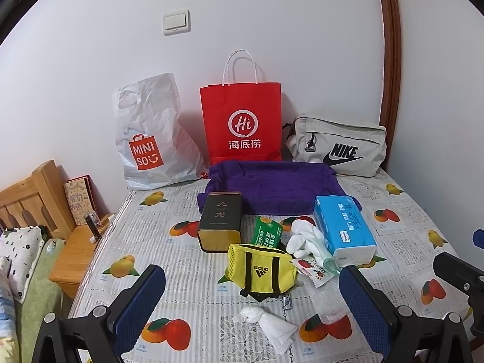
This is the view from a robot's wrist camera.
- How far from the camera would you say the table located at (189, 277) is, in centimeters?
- 34.9 centimeters
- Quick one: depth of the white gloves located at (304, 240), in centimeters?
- 34.5 centimeters
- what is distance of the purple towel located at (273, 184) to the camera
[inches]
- 23.0 inches
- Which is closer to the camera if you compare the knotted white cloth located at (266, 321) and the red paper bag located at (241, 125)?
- the knotted white cloth
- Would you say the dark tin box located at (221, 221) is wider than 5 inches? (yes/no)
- no
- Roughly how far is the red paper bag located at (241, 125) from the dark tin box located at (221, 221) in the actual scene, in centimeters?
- 32.7 centimeters
